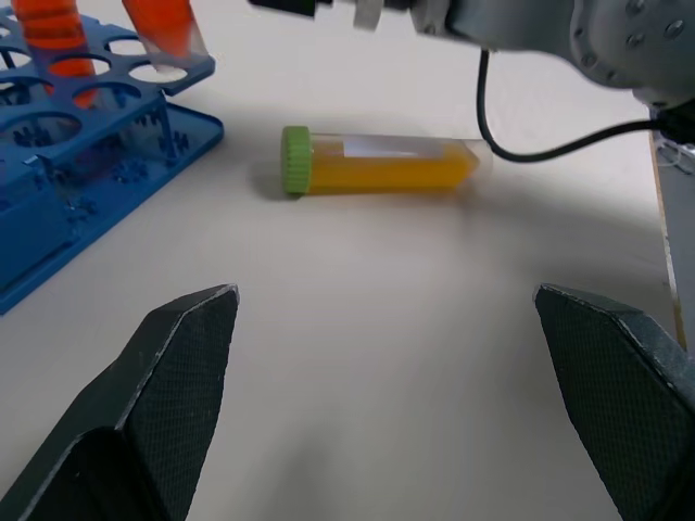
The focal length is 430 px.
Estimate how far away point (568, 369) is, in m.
0.09
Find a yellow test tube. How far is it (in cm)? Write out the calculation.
Position in the image: (380, 165)
Opposite edges: (382, 135), (382, 192)
Apparent size = 192 - 135 = 57 px
True size ≈ 3.2 cm
Depth = focal length · true size / apparent size = 430 · 3.2 / 57 = 24.1 cm
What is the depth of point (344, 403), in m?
0.15
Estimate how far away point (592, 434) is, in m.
0.08
